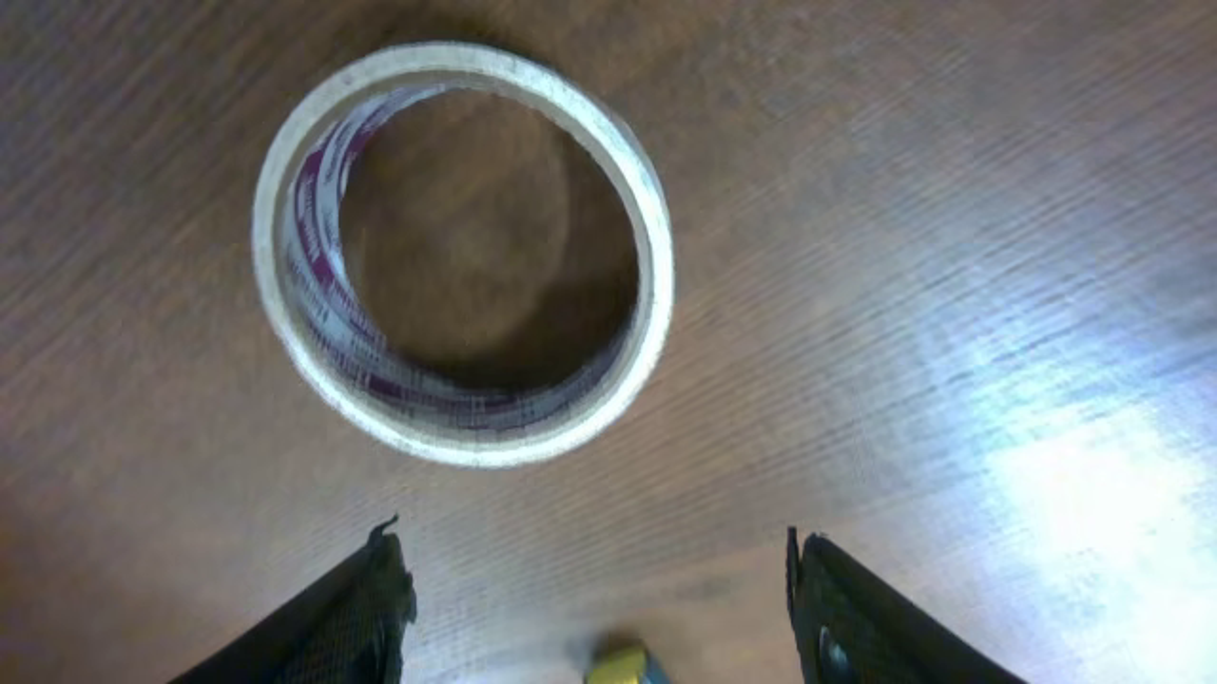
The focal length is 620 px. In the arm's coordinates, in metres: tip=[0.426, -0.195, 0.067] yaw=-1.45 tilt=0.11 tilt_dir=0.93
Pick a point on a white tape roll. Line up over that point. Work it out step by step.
White tape roll: pixel (459, 426)
Going straight down, the gripper lands at: (620, 418)
Offset right in the picture ≈ -0.039 m
Offset up in the picture ≈ -0.006 m
Picture right, in the arm's axes = (cos(yaw), sin(yaw)) = (cos(-1.45), sin(-1.45)) = (0.121, -0.993)
Picture up, in the arm's axes = (-sin(yaw), cos(yaw)) = (0.993, 0.121)
Move = offset right × picture right + offset up × picture up = -0.039 × (0.121, -0.993) + (-0.006) × (0.993, 0.121) = (-0.011, 0.038) m
Target = tip + move = (0.426, -0.195) + (-0.011, 0.038) = (0.415, -0.157) m
Length of the move = √((-0.011)² + 0.038²) = 0.040 m
Lined up before the move (within 0.02 m)? 0.040 ≥ 0.02, so no
